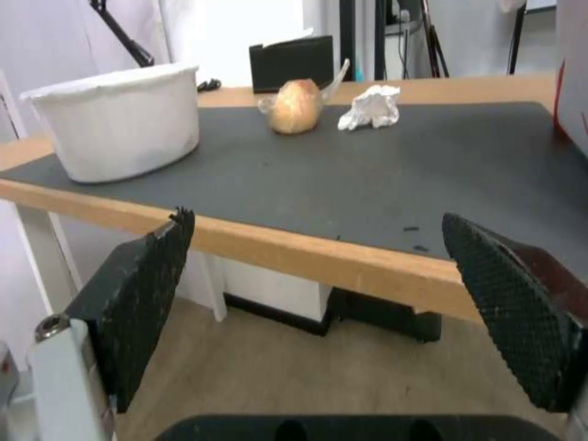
The camera is separated from the bowl @ 116,129 by 14.6 inches.
The range from the camera to the point at 432,167 is 13.0 inches.
Taking depth into account, the bowl @ 116,129 and the point at 328,372 are 38.3 inches apart.
The estimated depth of the point at 544,370 from the camera is 2.9 inches.
The point at 544,370 and the point at 379,67 sit about 62.1 inches from each other.
The direct distance between the point at 432,167 and the point at 350,342 works out to 38.5 inches.
Between the point at 111,46 and the point at 125,173, the distance is 41.6 inches.
Of the point at 111,46 and the point at 125,173, the one farther from the camera is the point at 111,46.
